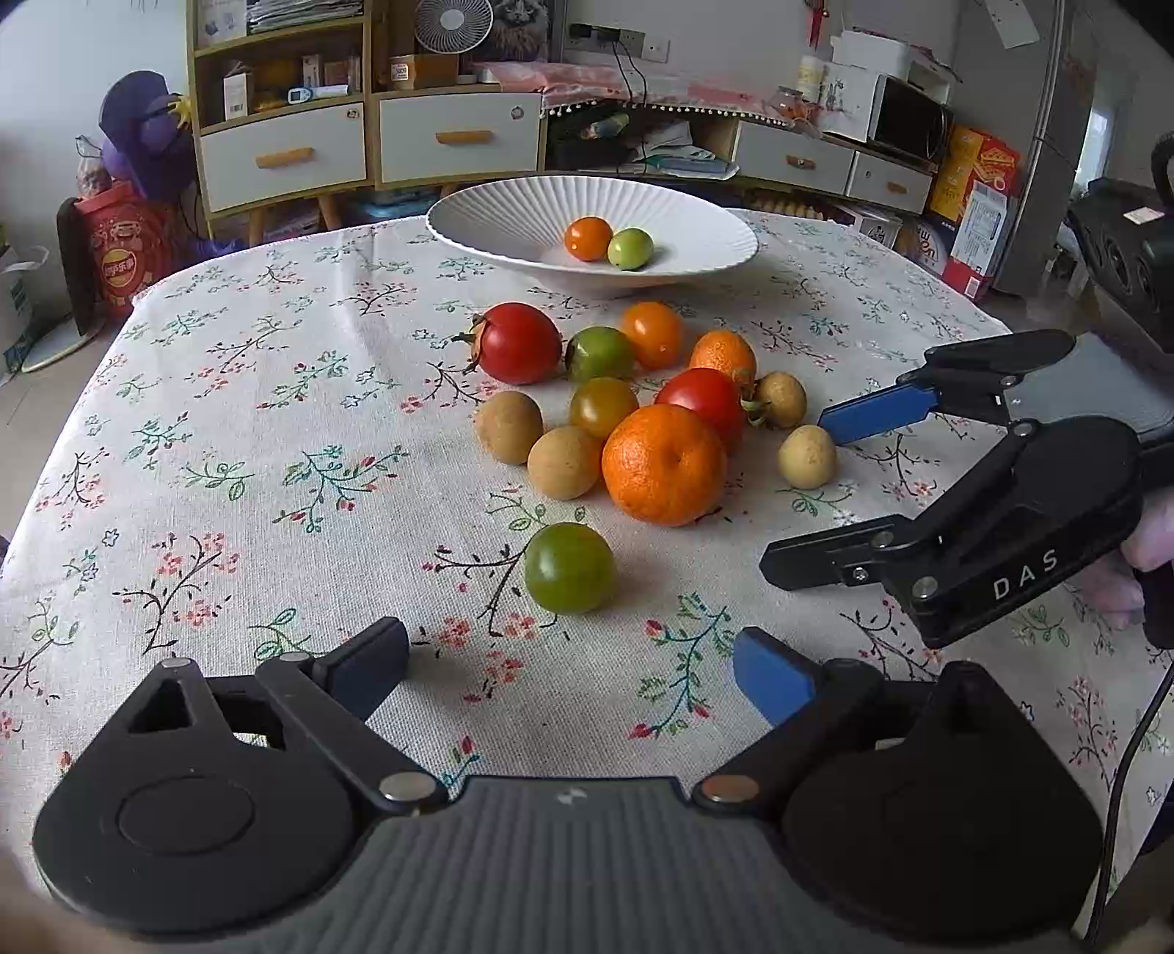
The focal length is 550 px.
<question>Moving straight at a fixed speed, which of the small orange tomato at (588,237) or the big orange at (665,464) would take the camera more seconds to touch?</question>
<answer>the small orange tomato</answer>
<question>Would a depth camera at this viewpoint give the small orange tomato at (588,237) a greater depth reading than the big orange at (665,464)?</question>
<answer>yes</answer>
